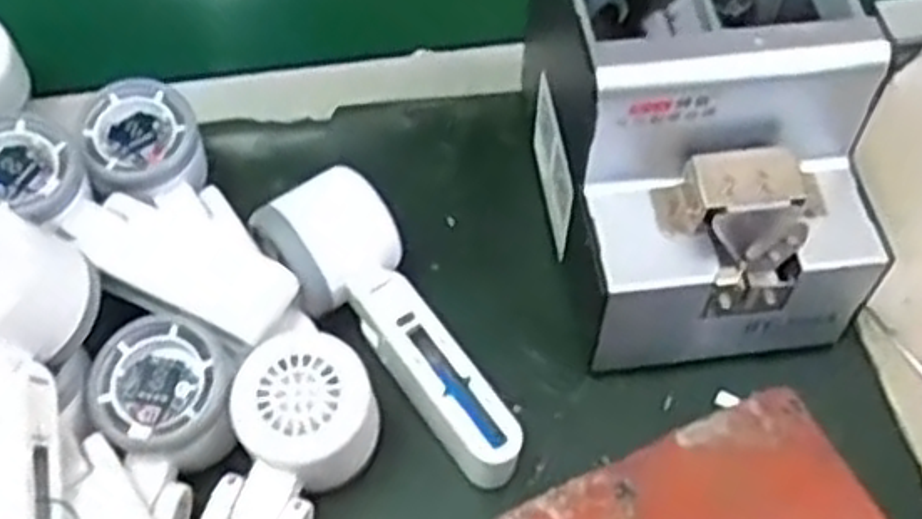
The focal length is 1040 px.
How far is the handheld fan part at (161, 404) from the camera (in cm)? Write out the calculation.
Edge pixels: (178, 318), (178, 471)
Actual size ≈ 6.6 cm
Size in the image = 471 − 318 = 153 px
Depth = focal length × actual size / size in the image = 1040 × 6.6 / 153 = 44.9 cm
